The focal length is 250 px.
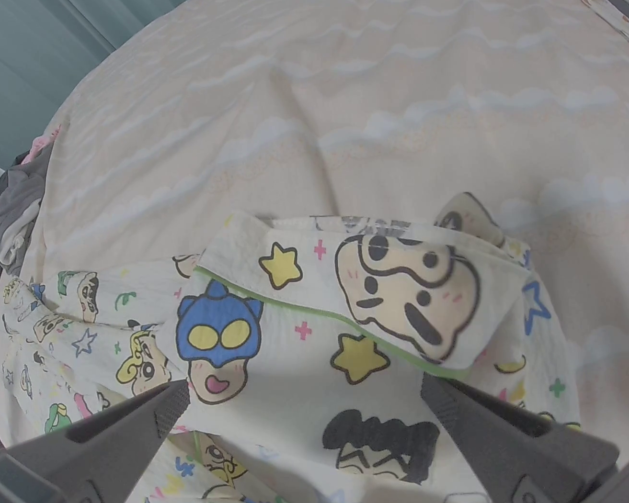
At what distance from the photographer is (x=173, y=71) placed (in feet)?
0.944

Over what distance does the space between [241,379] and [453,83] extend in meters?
0.214

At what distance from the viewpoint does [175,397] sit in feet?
0.241

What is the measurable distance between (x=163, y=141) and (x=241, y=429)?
25.4 cm

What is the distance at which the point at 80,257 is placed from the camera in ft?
0.646

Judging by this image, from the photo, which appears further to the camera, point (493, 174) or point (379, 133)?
point (379, 133)

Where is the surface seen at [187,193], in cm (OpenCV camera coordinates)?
(-9.4, -4.4, 16.9)

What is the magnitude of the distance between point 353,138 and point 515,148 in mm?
97

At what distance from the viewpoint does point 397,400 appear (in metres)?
0.087

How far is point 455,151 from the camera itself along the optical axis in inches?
4.88

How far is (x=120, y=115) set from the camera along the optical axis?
0.976 ft

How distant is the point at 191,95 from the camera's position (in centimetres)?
23.1

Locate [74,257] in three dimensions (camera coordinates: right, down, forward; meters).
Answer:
(-0.261, 0.004, 0.201)

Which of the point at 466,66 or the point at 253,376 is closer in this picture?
the point at 253,376

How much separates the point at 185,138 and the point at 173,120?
5.3cm

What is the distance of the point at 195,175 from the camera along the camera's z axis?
17.3 cm

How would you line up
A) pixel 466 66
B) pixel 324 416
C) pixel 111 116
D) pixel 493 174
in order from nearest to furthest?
1. pixel 324 416
2. pixel 493 174
3. pixel 466 66
4. pixel 111 116

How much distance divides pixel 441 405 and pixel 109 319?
0.207 m

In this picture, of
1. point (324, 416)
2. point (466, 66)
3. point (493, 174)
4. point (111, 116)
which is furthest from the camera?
point (111, 116)

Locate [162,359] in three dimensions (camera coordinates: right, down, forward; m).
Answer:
(-0.076, 0.054, 0.105)

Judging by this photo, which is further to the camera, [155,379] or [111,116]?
[111,116]

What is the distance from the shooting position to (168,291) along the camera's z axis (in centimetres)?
14.4

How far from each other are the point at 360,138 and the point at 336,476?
18.1 cm
